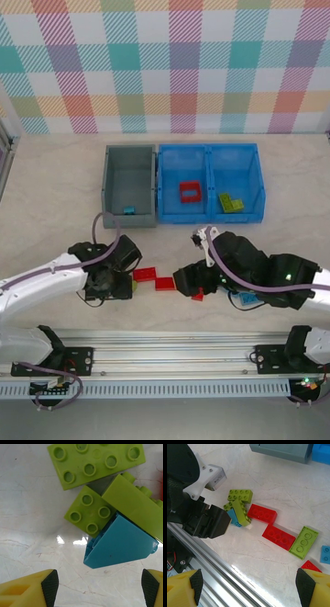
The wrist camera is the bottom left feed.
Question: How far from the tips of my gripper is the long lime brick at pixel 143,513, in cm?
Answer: Around 5.3 cm, I'd say.

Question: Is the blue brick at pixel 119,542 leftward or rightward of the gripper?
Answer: That's right.

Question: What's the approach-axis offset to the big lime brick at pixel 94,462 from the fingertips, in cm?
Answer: Still 3.5 cm.

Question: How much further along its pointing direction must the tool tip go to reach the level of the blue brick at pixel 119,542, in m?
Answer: About 0.015 m.

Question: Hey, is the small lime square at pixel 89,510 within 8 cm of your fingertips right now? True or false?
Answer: true

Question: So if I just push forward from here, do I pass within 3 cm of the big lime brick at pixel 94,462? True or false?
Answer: false

